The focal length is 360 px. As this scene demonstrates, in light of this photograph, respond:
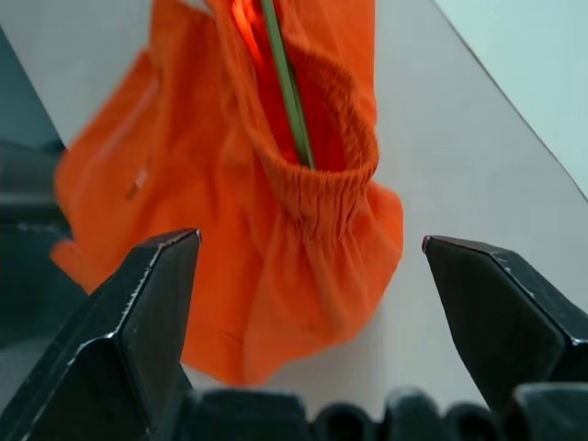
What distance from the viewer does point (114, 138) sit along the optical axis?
0.908 feet

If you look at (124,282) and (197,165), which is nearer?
(124,282)

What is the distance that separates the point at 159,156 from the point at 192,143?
0.026 metres

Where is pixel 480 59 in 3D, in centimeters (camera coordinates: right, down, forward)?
(20.4, -17.2, 38.5)

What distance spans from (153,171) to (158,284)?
21.4 cm

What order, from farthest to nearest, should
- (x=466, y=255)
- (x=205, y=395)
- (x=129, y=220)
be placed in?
(x=129, y=220), (x=466, y=255), (x=205, y=395)

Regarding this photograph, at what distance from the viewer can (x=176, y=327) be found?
80mm

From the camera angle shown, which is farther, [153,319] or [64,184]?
[64,184]

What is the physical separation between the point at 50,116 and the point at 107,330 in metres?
0.297

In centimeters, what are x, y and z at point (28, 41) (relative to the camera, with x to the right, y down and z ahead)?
(-22.1, -15.1, 30.3)

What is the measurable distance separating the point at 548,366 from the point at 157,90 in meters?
0.301

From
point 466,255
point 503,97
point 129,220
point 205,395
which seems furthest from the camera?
point 503,97

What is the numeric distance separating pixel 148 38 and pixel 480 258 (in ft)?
1.123

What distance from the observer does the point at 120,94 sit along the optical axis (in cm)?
28.9

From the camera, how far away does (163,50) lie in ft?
0.932

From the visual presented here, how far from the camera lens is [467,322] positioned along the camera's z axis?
0.270 feet

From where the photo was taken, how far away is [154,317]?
0.068 meters

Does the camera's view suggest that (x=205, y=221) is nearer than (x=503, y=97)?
Yes

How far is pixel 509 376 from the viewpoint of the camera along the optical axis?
6.8cm

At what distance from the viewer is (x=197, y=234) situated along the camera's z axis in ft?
0.338

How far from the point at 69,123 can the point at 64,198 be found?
0.068 m

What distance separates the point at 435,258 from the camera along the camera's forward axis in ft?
0.330

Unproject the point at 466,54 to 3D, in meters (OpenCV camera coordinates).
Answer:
(0.189, -0.177, 0.385)
